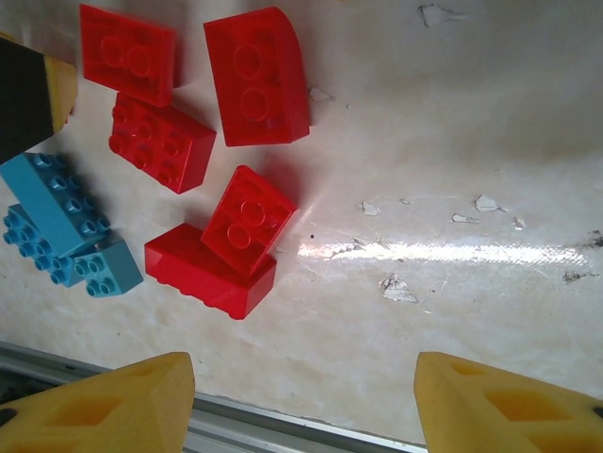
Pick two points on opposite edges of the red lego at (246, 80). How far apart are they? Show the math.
Physical size ≈ 3.6 cm
Endpoints: (216, 87), (303, 70)
Size in pixels = √((303 − 216)² + (87 − 70)²) = 89 px
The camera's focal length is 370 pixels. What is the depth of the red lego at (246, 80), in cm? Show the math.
Distance = focal length × physical size / size in pixels = 370 × 3.6 / 89 = 15.0 cm
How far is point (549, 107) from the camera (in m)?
0.126
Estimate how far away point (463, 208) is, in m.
0.151
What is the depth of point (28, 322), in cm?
35.8
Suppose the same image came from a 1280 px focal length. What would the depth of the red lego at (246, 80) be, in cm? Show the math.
Distance = focal length × physical size / size in pixels = 1280 × 3.6 / 89 = 51.8 cm
